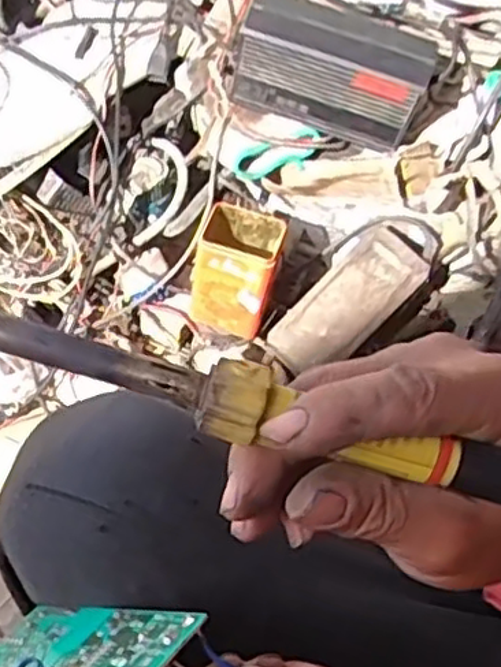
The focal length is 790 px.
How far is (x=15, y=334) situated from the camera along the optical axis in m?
0.256

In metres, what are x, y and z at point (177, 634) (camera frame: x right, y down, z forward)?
(-0.025, 0.104, 0.261)

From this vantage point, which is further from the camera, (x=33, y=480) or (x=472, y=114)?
(x=472, y=114)

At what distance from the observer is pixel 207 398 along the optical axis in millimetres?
252

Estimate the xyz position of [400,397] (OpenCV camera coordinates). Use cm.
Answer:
(4.5, 2.0, 24.9)

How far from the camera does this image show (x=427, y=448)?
257mm

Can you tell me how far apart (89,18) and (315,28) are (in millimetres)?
306

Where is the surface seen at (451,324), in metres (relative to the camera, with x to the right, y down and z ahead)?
(0.243, -0.006, 1.016)

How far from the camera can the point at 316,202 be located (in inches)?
38.66

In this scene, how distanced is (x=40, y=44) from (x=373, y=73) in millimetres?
403

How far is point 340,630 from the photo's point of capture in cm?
32.5

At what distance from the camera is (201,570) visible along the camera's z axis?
31.1 cm

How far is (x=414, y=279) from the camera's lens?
930mm

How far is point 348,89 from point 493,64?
0.164m

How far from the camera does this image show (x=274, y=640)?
31.7 cm

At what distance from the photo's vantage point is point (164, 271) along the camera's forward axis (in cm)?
97.9

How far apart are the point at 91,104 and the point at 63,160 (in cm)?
7.2

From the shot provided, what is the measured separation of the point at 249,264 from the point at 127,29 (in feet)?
1.095

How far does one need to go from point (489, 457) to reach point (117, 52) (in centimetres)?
84.4
